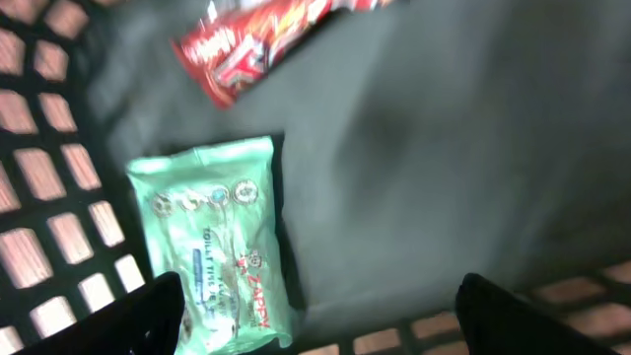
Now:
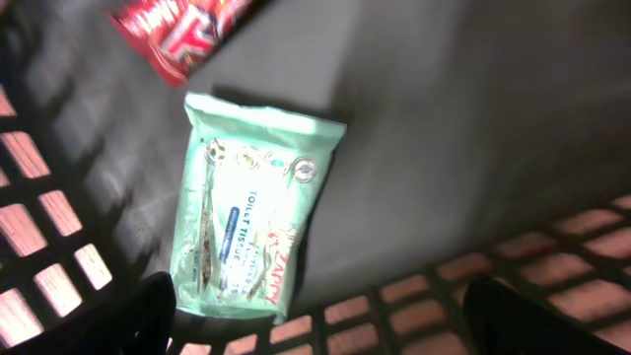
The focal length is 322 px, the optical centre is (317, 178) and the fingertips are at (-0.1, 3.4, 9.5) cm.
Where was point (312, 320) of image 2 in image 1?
[338, 349]
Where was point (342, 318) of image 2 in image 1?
[371, 350]
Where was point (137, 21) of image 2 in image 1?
[197, 48]
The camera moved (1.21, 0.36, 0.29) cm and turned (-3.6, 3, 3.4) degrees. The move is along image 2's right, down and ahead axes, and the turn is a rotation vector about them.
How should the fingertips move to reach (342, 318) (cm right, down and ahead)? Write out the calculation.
In image 1: (371, 350)
Lens distortion: small
Without the rotation = (371, 350) rotated by (3.6, -3, -3.4) degrees = (362, 321)
Shift in x = 362 - 342 = 20 px
Pixels from centre = 362 - 317 = 45 px
Depth = (focal length × move right - pixels from centre × move ahead) / shift = (322 × 1.21 - 45 × 0.29) / 20 = (389.62 - 13.05) / 20 = 376.57 / 20 = 18.8 cm
Right of the camera = (x - centre x) × depth / focal length = (342 - 317) × 18.8 / 322 = 1.5 cm
Down from the camera = (y - centre y) × depth / focal length = (318 - 178) × 18.8 / 322 = 8.2 cm
Offset = (right, down, depth) - fingertips = (1.5, 8.2, 18.8) - (-0.1, 3.4, 9.5) = (1.6, 4.8, 9.3) cm
Is that point where the fingertips would close? no
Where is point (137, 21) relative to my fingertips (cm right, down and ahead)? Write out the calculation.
In image 1: (197, 48)
Lens distortion: small
Without the rotation = (197, 48) rotated by (3.6, -3, -3.4) degrees = (165, 29)
Shift in x = 165 - 137 = 28 px
Pixels from centre = 165 - 317 = -152 px
Depth = (focal length × move right - pixels from centre × move ahead) / shift = (322 × 1.21 - (-152) × 0.29) / 28 = (389.62 - (-44.08)) / 28 = 433.7 / 28 = 15.5 cm
Right of the camera ≈ -8.8 cm
Down from the camera ≈ -7.7 cm
Offset = (right, down, depth) - fingertips = (-8.8, -7.7, 15.5) - (-0.1, 3.4, 9.5) = (-8.7, -11.1, 6.0) cm
Is that point where the fingertips would close? no
